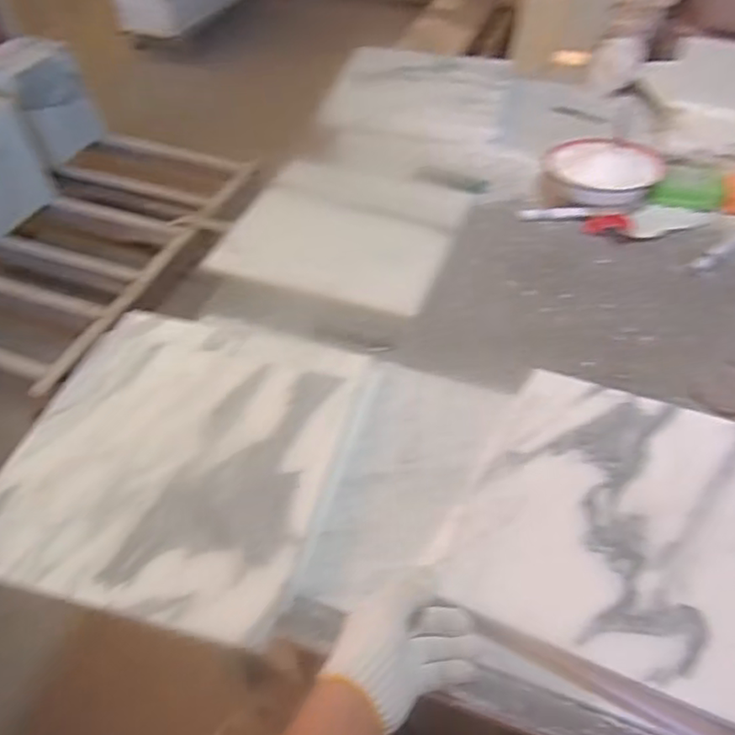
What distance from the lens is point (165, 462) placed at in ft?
1.861

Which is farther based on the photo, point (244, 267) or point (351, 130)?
point (351, 130)

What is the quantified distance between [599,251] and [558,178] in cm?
13.4

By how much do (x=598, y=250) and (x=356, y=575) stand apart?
2.027 ft

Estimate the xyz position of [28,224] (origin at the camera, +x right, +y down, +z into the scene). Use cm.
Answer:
(-109.0, -44.3, 199.1)

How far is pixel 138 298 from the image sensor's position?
169.2 cm

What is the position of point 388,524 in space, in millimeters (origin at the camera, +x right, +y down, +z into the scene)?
(20, 151, 563)

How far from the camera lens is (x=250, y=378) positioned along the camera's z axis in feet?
2.122

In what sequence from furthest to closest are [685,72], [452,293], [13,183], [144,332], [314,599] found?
[13,183] → [685,72] → [452,293] → [144,332] → [314,599]

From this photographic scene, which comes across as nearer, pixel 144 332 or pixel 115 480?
pixel 115 480

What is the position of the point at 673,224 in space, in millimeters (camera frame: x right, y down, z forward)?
(429, -192, 920)

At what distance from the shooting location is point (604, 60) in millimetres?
1193

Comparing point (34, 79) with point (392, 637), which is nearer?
point (392, 637)

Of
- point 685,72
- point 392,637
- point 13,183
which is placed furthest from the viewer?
point 13,183

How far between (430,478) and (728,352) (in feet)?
1.329

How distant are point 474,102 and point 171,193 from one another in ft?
4.965

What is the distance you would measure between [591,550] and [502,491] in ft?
0.313

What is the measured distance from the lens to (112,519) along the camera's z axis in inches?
20.74

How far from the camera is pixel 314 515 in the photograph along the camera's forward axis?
1.781 feet

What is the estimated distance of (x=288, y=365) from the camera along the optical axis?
0.661 meters

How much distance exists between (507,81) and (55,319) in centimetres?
129.4

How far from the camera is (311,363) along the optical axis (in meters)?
0.665

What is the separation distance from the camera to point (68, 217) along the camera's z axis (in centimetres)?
209.6
